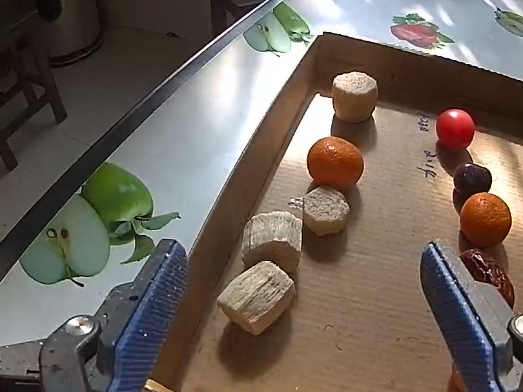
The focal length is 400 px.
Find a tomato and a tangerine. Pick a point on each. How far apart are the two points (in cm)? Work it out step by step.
Tomato: pixel (454, 127), depth ≈ 26.9 cm
Tangerine: pixel (332, 159), depth ≈ 23.2 cm
Difference in the image plane ≈ 9.3 cm
Depth difference = 26.9 - 23.2 = 3.7 cm
Straight-line distance = √(difference in the image plane² + depth difference²) = √(9.3² + 3.7²) = 10.0 cm
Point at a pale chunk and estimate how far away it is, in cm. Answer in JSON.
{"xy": [261, 293], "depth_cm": 16.8}
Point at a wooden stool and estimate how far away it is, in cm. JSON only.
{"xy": [10, 37], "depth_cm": 102.5}
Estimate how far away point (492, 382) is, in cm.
6.3
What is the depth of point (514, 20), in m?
0.506
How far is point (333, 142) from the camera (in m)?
0.238
